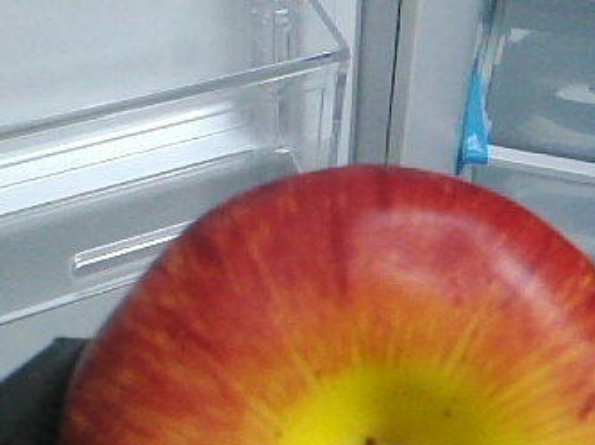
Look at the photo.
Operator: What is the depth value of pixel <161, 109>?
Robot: It's roughly 40.0 centimetres from the lens.
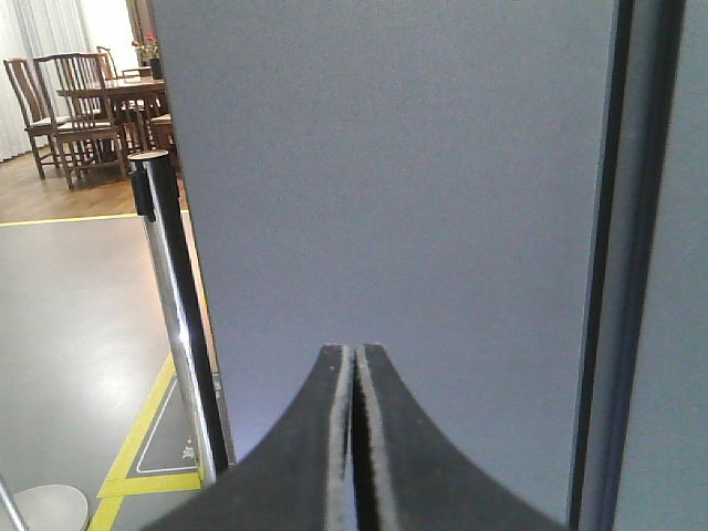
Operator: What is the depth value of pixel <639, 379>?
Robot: It's roughly 57.0 centimetres from the lens.
